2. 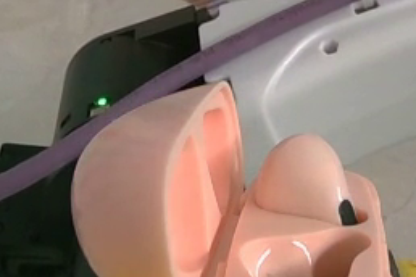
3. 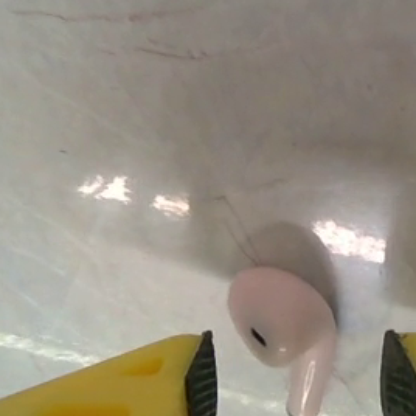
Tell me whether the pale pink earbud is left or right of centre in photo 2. right
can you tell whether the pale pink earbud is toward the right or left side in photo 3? right
